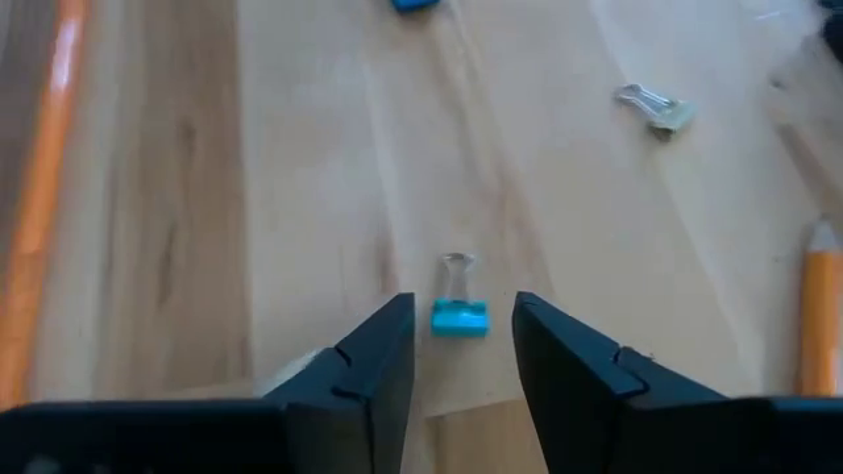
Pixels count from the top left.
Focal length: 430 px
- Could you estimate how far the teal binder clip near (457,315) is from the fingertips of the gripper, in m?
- ~0.011m
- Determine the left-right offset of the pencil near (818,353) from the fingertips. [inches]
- 3.8in right
